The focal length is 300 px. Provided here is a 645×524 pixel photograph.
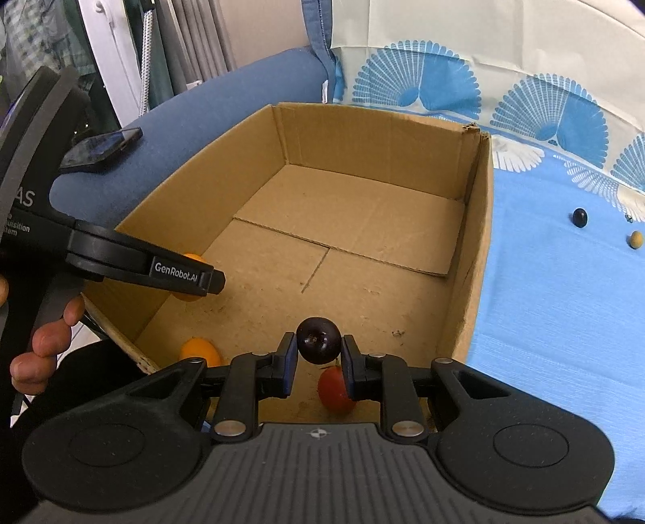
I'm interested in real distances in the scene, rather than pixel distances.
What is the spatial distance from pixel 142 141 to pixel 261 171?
0.17 m

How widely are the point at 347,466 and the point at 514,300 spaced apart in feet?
1.00

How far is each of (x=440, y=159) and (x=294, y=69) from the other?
367mm

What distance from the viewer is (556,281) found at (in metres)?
0.28

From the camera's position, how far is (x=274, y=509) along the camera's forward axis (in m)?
0.04

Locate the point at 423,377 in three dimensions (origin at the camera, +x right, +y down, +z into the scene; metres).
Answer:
(0.033, 0.034, 0.089)

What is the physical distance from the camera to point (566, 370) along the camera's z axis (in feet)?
0.69

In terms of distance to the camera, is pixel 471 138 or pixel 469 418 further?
pixel 471 138

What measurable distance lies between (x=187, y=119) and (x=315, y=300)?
11.57 inches

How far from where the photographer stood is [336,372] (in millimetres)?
211

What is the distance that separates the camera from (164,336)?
0.27 m

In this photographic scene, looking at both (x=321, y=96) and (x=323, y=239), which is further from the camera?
(x=321, y=96)

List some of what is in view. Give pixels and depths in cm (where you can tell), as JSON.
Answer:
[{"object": "red fruit", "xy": [333, 389], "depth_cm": 20.2}, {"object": "orange fruit", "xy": [200, 351]}, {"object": "blue patterned cloth", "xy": [564, 323], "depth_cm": 24.3}, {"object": "dark plum", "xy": [317, 339], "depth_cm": 13.3}]

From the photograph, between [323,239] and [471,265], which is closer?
[471,265]

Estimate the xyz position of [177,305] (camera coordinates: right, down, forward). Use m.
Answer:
(-0.149, 0.036, 0.291)

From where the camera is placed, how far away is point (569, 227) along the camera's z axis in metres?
0.32

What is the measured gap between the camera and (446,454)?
47 mm

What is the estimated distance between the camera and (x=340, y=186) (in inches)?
15.11
